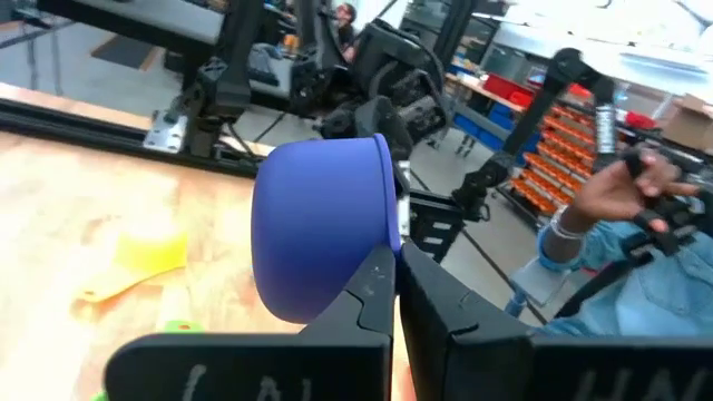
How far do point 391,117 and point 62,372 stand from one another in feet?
1.100

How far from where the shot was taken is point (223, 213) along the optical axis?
0.536m

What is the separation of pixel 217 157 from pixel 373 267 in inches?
24.28

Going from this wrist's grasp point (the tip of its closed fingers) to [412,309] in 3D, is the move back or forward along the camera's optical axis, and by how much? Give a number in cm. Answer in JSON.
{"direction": "back", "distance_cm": 2.9}

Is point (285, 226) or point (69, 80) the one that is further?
point (69, 80)

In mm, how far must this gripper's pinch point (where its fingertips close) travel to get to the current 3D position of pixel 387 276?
28

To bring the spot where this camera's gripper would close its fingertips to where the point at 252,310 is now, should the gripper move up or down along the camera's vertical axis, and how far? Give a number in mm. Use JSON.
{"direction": "down", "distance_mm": 99}

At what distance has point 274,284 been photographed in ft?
0.382

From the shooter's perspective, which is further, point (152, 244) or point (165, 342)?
point (152, 244)

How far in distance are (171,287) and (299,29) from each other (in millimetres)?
334

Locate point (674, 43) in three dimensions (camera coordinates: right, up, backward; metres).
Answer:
(3.760, 1.910, -4.262)

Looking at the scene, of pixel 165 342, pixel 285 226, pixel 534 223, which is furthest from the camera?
pixel 534 223

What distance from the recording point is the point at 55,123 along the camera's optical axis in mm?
550

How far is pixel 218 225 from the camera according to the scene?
508 millimetres

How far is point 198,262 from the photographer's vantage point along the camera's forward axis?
0.431m

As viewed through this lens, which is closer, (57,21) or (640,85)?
(57,21)

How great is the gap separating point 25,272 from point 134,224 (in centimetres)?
12.2

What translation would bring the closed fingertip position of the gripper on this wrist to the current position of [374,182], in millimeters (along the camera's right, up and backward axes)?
(-5, 26, -4)

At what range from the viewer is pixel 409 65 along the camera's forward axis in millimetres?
377

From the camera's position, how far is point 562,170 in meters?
3.526

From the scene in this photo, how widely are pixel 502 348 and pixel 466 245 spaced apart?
9.336 ft

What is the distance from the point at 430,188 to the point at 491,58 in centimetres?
330.2

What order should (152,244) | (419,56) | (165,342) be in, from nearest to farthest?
(165,342) → (419,56) → (152,244)

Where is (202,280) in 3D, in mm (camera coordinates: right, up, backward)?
(-179, -87, -409)

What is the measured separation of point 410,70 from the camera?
384 millimetres

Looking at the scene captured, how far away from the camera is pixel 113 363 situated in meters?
0.035

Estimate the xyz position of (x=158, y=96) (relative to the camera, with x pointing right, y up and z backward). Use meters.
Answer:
(-1.719, 0.923, -3.067)
